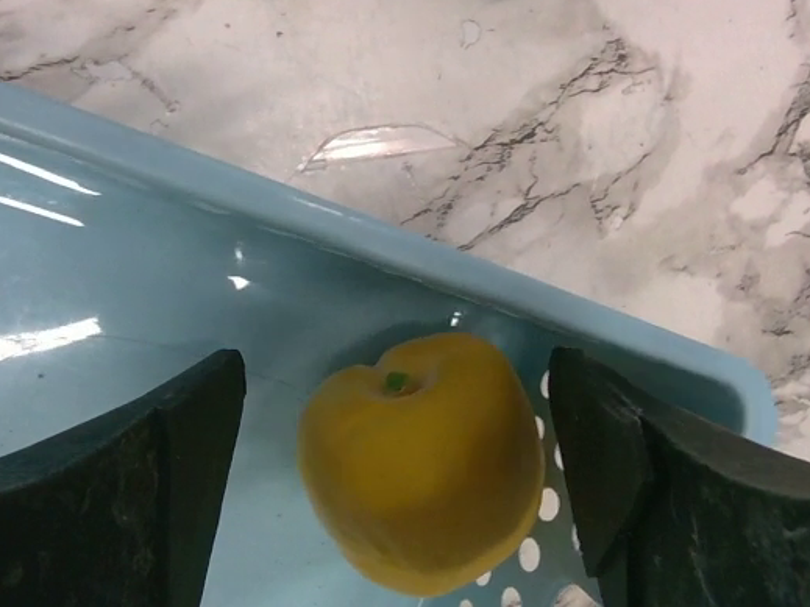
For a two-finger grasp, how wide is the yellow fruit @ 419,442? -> About 5.5 centimeters.
